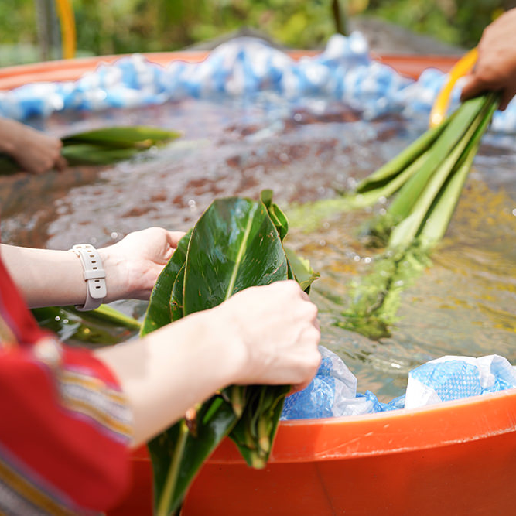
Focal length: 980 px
The point at (26,432) — depth (inches)? Reply in plain English. Estimated at 25.9 in.
The bundle of green leaves seen at (415,211) — depth (inches)? Reply in plain English. Estimated at 50.9 in.
The white wristwatch — depth (inches)? Reply in plain English. Estimated at 37.1 in.
The point at (391,327) — depth (inches)? Reply in plain English. Estimated at 44.8 in.
The point at (89,147) — depth (inches)? Reply in plain English. Estimated at 60.8 in.
The point at (248,310) — depth (inches)? Reply in plain English. Estimated at 29.7 in.
Straight-line distance, the bundle of green leaves seen at (415,211) to the white wristwatch seen at (91,276) (inches)? Reply in plain English. roughly 20.5 in
